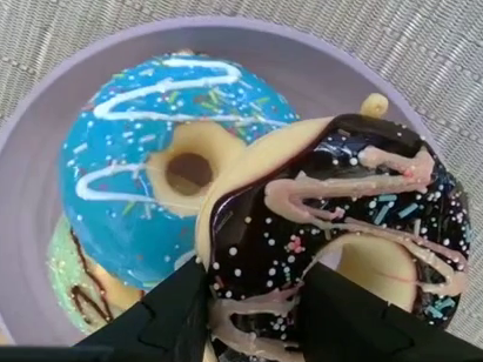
<question>How far is the blue-iced donut at (180, 111) displaced sideways from the gripper fingers?</question>
<answer>17mm left</answer>
<question>Estimate the left/right move needed to align the gripper with the chocolate donut at (342, 194).</question>
<answer>20mm right</answer>
<question>Would the gripper still be short of the blue-iced donut at (180, 111) after advancing 10mm in the direction it points? Reply YES or NO.</question>
<answer>YES</answer>
